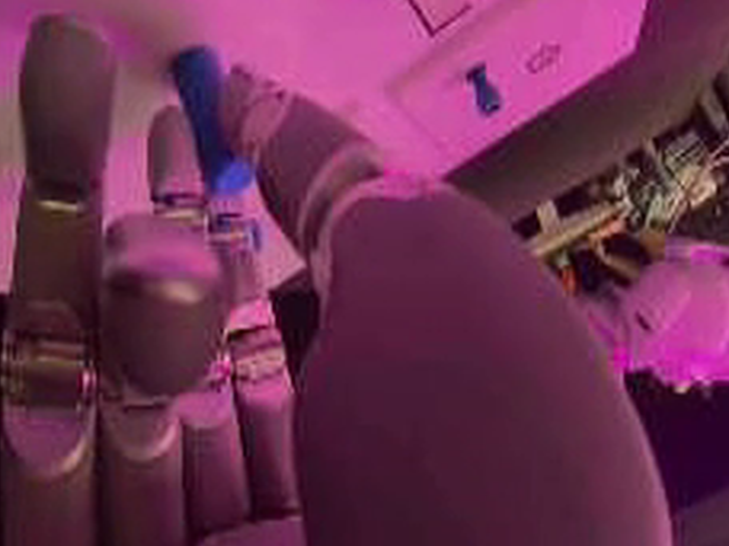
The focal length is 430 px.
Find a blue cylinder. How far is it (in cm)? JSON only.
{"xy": [196, 71], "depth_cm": 12.5}
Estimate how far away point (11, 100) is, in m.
0.119
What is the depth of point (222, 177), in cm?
12.0
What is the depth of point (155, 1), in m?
0.116
